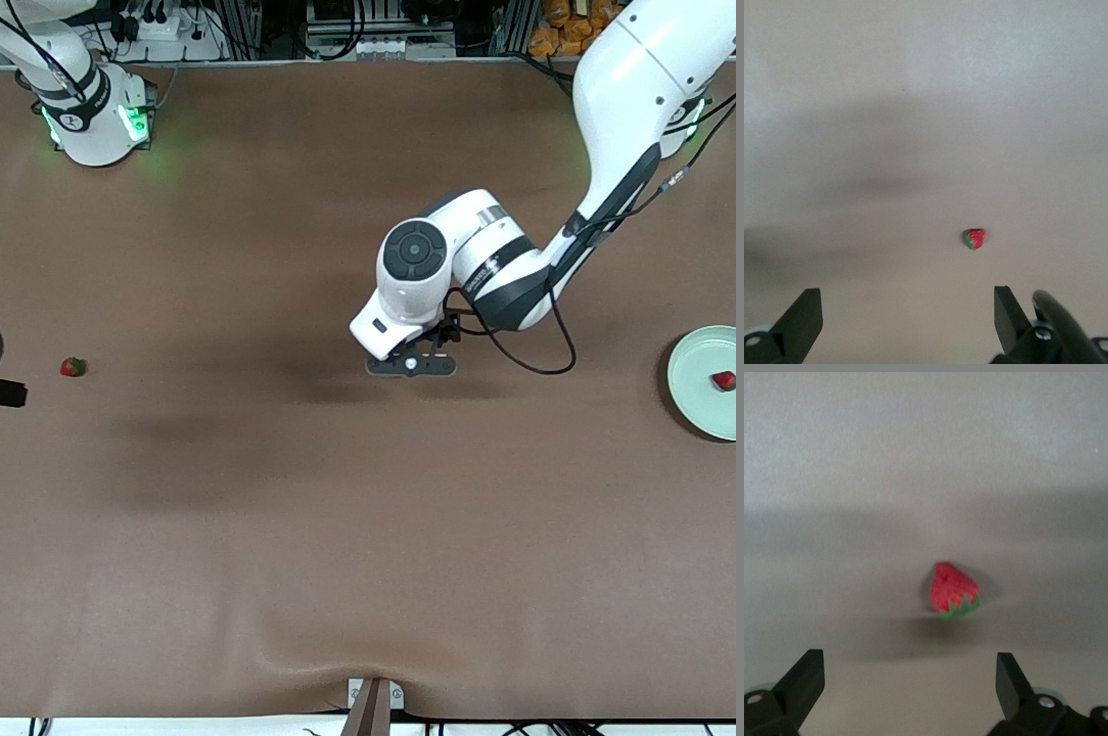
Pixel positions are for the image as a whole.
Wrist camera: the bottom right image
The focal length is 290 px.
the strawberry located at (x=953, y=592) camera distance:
17.9 centimeters.
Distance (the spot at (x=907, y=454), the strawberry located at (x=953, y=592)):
8.8 centimeters.
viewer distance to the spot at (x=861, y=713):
22.5 centimeters.
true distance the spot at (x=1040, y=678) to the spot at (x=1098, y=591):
7.6 centimeters.
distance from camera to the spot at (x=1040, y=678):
21.3 centimeters.
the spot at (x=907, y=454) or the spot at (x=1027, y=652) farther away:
The spot at (x=1027, y=652).
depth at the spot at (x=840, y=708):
22.5 centimeters.
